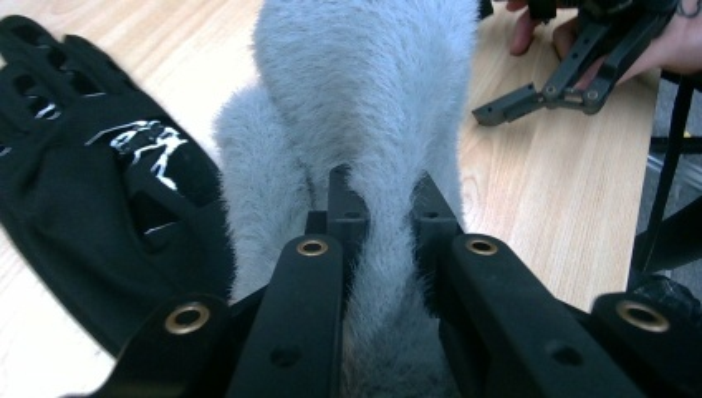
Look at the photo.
[request] Along the viewing direction, how far away is pixel (120, 160)?
[reply] 19.7 cm
[request] How far does the camera sit from pixel (550, 269)?
[reply] 22.5 cm
[request] Report the depth value at pixel (85, 90).
[reply] 20.3 cm
[request] Estimate the camera's range to pixel (199, 131).
[reply] 22.2 cm
